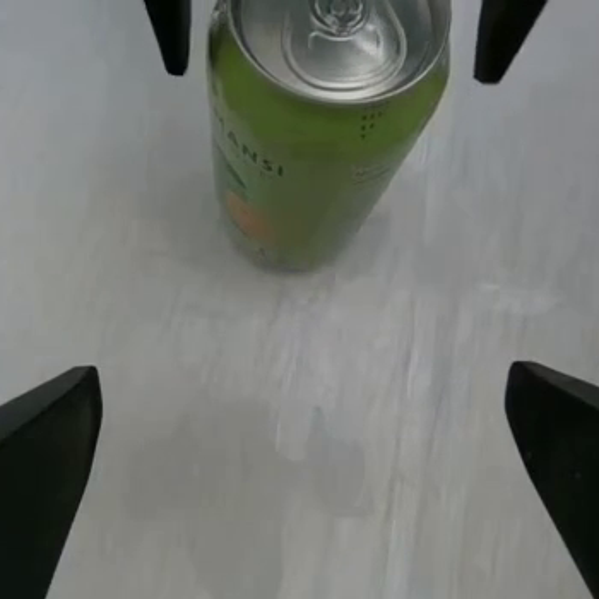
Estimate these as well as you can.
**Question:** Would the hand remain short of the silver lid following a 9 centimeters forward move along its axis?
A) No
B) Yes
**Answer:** A)

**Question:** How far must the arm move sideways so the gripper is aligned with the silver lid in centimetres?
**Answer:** right by 1.1 centimeters

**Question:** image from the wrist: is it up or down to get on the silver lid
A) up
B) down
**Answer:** A)

